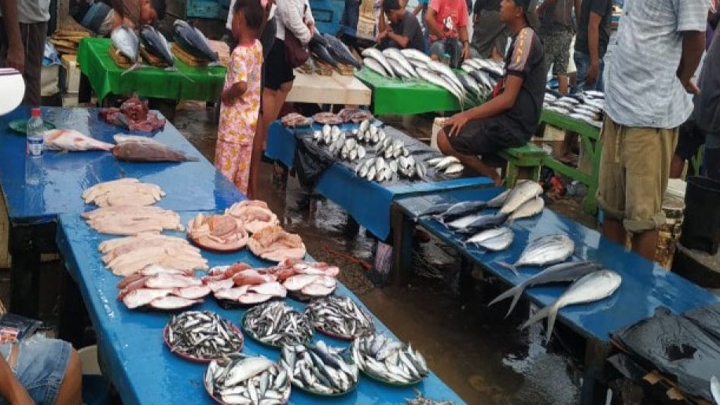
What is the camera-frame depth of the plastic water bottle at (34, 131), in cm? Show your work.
Edges: (38, 107), (33, 156)
Real size across the line of sight ≈ 31.5 cm
Size in pixels = √((38 − 33)² + (156 − 107)²) = 49 px
Focal length ≈ 700 px
Depth = focal length × real size ÷ size in pixels = 700 × 31.5 ÷ 49 = 450.0 cm
